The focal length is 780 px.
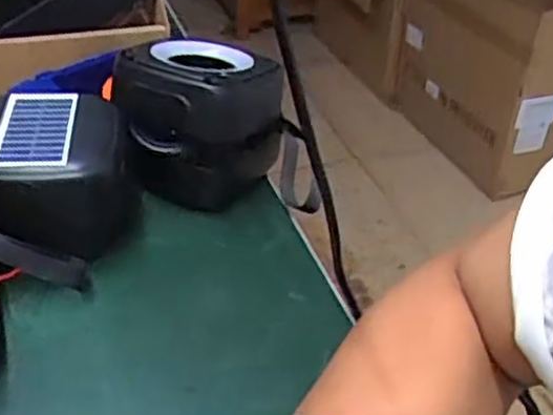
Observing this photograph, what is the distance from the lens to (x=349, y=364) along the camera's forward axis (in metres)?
0.370

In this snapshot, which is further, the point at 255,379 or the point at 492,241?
the point at 255,379

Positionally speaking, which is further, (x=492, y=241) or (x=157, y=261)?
(x=157, y=261)

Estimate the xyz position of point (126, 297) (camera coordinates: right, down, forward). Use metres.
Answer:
(-0.096, 0.058, 0.498)

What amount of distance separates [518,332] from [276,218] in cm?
27.0

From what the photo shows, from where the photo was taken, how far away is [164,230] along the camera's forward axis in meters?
0.556

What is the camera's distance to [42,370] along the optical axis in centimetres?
45.2

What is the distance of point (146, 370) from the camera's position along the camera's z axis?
457 millimetres

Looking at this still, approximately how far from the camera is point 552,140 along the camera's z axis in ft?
5.491

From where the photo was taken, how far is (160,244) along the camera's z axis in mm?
546

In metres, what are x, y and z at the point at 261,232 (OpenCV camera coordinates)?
(-0.011, 0.018, 0.561)

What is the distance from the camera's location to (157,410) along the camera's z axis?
43.5 cm

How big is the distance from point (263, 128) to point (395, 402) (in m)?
0.252

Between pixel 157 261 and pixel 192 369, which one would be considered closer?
pixel 192 369

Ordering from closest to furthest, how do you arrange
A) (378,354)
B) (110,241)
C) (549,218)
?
(549,218)
(378,354)
(110,241)

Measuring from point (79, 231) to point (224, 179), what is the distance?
0.366 feet

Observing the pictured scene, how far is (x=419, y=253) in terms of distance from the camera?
170.8 cm

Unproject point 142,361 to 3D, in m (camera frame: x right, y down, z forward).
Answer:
(-0.080, 0.091, 0.461)

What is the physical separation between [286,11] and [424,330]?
6.578 feet

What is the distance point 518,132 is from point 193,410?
1354 mm

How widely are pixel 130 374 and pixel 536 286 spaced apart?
0.242m

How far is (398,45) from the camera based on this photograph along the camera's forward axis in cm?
186.6

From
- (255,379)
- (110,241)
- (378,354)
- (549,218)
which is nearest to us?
(549,218)
